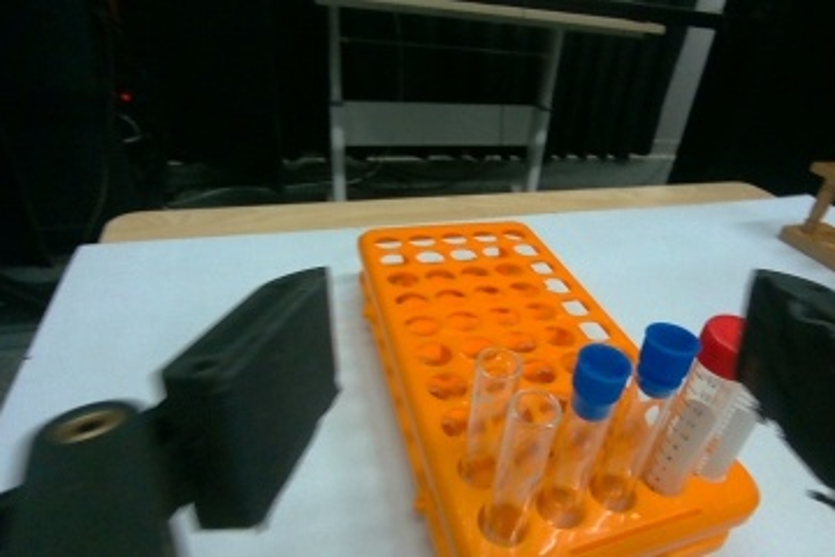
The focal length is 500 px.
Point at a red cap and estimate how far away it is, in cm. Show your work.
Location: (722, 328)
Opposite edges: (715, 372), (724, 317)
Size in pixels = √((724 − 715)² + (372 − 317)²) = 56 px
Physical size ≈ 1.8 cm
Distance = focal length × physical size / size in pixels = 500 × 1.8 / 56 = 16.1 cm
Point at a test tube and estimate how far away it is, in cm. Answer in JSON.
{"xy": [604, 365], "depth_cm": 14.9}
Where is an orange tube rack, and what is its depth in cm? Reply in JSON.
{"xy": [469, 288], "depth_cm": 29.4}
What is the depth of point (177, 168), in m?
1.843
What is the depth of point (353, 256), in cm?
39.7
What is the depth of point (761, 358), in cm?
8.6
